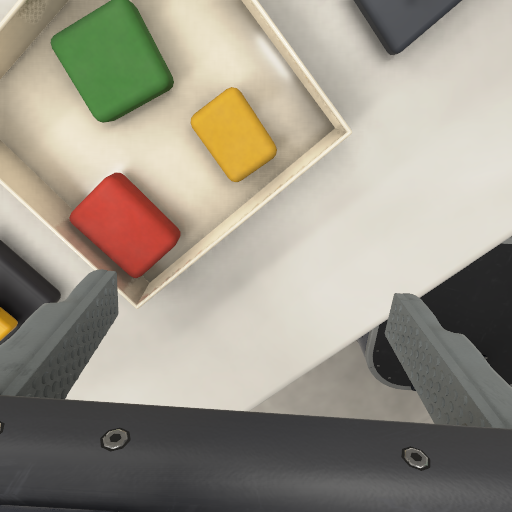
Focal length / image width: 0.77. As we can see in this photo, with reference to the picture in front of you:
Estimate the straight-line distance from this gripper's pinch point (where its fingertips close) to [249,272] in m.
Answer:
0.256

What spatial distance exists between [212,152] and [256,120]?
45 millimetres

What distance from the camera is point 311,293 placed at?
0.428m

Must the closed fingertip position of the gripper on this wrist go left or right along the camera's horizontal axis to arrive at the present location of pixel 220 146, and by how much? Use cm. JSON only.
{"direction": "left", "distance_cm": 2.9}

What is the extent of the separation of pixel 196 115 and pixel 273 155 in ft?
0.235

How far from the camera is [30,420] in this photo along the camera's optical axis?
68 mm

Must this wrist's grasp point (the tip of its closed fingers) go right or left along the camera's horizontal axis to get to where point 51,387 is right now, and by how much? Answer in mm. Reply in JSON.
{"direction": "left", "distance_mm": 55}

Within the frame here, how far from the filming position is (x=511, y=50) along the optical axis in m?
0.342

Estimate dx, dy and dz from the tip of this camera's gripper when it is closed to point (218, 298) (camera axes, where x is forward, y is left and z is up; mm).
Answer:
(267, 40, -27)

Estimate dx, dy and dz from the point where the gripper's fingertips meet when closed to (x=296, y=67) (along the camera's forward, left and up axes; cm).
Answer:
(14.9, -3.2, 16.7)

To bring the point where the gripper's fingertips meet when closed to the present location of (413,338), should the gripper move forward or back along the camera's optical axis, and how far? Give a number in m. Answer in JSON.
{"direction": "back", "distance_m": 0.024}

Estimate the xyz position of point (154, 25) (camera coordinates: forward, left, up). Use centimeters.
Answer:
(33.0, 8.5, 19.2)

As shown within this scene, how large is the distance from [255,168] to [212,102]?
0.064m

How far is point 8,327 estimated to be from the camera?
0.380m

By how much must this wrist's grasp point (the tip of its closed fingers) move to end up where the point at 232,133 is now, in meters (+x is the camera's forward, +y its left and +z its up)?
(0.167, 0.019, 0.121)

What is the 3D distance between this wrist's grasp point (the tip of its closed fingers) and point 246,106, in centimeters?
21.5

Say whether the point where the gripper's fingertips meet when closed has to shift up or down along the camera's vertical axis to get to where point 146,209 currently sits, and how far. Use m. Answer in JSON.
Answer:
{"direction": "up", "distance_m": 0.061}

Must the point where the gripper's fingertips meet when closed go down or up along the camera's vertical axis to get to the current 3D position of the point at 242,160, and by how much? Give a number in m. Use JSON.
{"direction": "up", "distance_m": 0.101}

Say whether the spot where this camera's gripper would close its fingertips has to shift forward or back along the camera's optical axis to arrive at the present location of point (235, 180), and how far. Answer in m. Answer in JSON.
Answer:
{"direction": "forward", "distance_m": 0.184}

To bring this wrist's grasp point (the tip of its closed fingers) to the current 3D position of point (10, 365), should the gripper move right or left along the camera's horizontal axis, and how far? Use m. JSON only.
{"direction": "left", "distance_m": 0.060}
